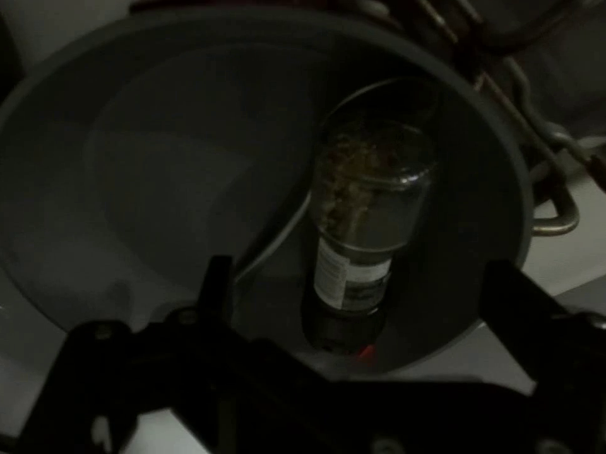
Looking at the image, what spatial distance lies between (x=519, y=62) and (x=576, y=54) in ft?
0.076

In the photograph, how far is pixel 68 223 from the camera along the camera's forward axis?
201 millimetres

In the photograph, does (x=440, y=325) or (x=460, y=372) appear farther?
(x=460, y=372)

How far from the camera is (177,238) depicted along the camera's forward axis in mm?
227

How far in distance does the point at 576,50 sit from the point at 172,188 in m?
0.184

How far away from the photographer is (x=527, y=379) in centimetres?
34.8

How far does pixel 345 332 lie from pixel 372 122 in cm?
10.1

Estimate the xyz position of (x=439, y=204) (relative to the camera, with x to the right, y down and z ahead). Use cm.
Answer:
(5.7, -0.9, 19.8)

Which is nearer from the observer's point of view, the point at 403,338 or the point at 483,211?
the point at 483,211

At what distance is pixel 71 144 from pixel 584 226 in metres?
0.265

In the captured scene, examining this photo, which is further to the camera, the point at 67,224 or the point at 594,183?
the point at 594,183

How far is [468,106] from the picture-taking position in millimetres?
144

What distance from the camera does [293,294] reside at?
253 millimetres

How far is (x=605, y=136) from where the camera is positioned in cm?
23.9

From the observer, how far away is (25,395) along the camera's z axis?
278mm

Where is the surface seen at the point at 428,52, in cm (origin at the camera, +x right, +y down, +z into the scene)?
(3.2, -4.5, 12.2)

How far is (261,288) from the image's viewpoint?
0.252 metres
